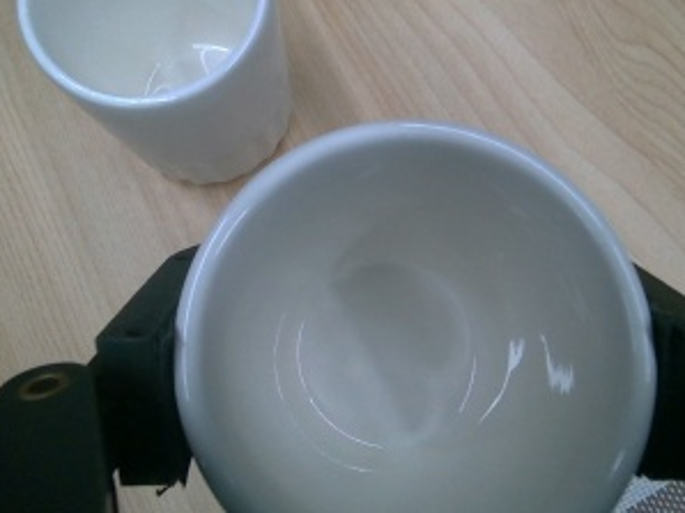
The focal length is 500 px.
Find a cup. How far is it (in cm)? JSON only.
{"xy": [417, 362], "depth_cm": 9.9}
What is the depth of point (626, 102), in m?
0.192
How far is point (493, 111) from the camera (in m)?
0.190
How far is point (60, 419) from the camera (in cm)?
5.7
